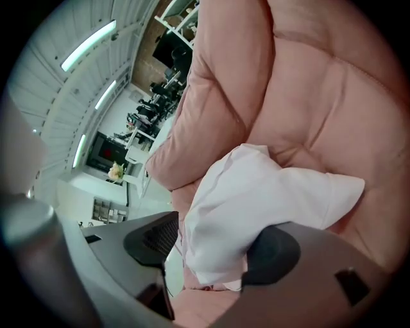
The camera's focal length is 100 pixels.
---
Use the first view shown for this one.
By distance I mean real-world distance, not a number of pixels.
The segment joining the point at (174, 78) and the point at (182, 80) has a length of 647 mm.
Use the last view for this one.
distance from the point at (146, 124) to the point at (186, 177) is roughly 3314 mm
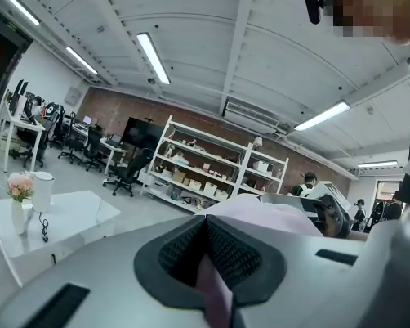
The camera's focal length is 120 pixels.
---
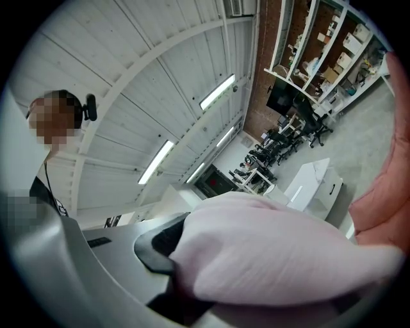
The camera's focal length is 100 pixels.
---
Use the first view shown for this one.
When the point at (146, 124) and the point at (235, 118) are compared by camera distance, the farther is the point at (146, 124).
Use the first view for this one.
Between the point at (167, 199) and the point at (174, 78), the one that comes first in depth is the point at (167, 199).
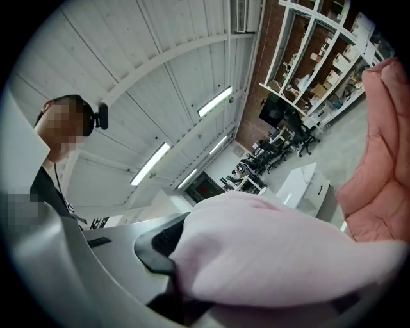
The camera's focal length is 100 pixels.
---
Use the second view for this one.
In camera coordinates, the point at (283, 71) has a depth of 1517 mm.
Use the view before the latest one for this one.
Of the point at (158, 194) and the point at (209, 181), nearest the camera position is the point at (158, 194).
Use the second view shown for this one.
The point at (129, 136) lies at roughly 3247 mm from the camera.
